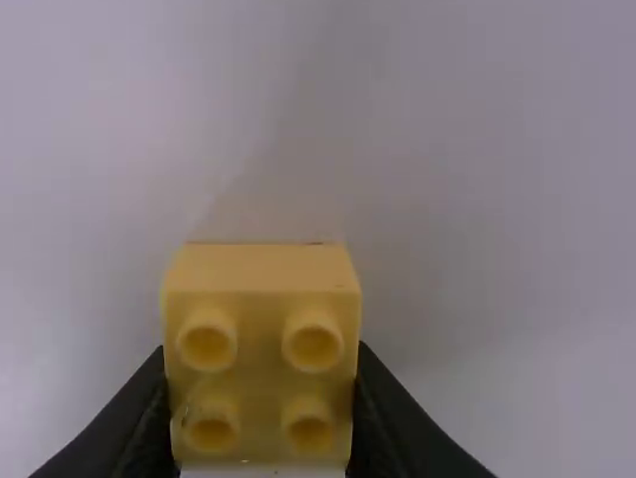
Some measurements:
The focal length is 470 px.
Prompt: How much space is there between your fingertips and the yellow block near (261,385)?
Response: 0.019 meters

